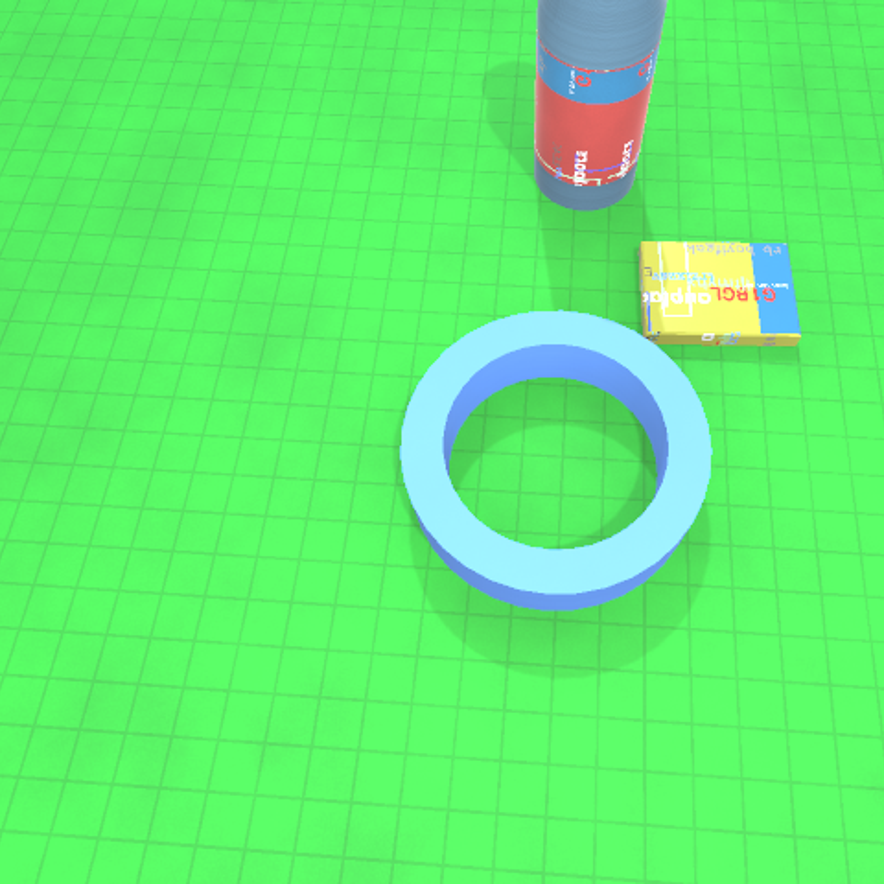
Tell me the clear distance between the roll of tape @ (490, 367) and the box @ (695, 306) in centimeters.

1.1 cm

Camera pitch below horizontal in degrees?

65 deg

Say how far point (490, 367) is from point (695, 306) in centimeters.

8.6 cm

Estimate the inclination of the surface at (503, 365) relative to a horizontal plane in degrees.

89 deg

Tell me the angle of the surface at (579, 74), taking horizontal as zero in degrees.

90 deg

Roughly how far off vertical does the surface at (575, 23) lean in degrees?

21 deg

